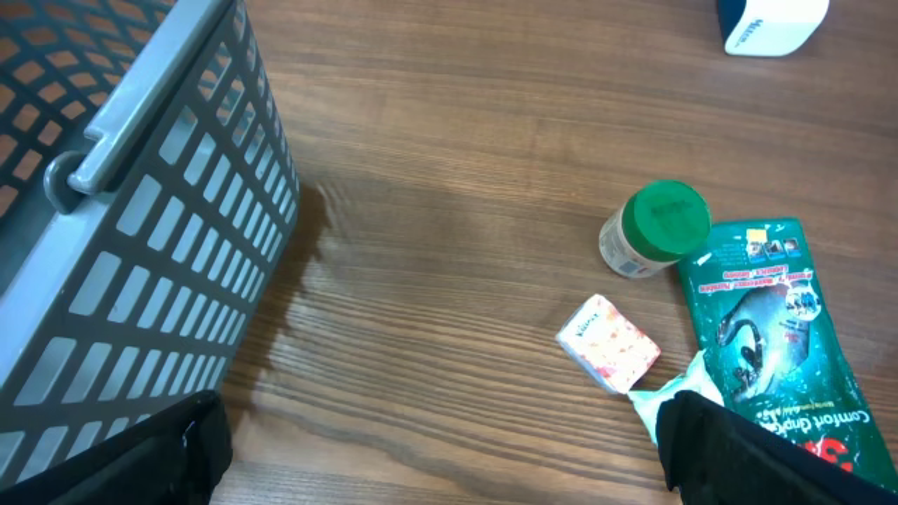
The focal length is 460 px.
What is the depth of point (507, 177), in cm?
46.9
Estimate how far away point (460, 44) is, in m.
0.519
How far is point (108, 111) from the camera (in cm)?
15.1
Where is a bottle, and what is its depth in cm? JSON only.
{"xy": [655, 229], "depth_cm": 36.7}
